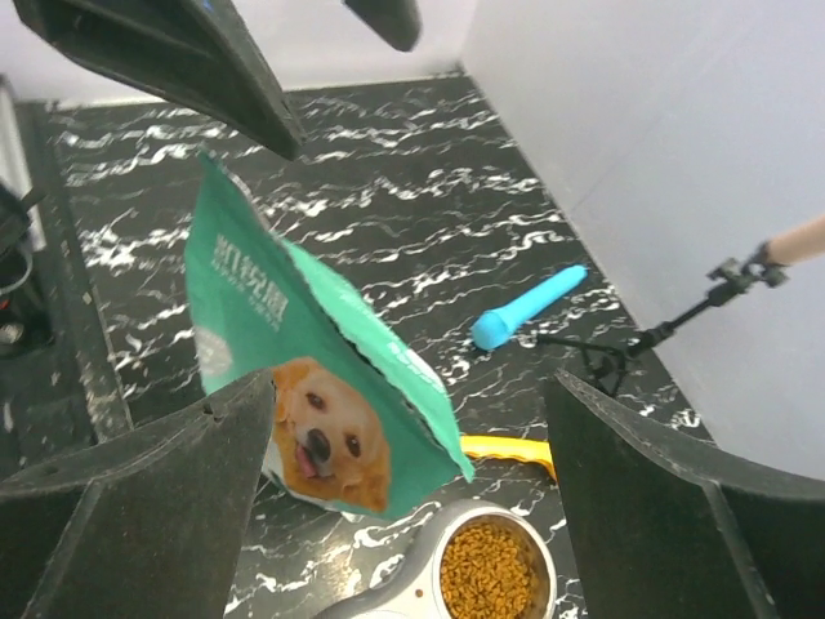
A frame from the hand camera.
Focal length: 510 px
left/right distance from the fingertips to the green bag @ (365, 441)
No need to be exact. Don't use digits. Answer: Three centimetres left.
The green bag — how far ahead of the fingertips along the approach axis? No need to be exact. Don't use digits. Answer: Six centimetres.
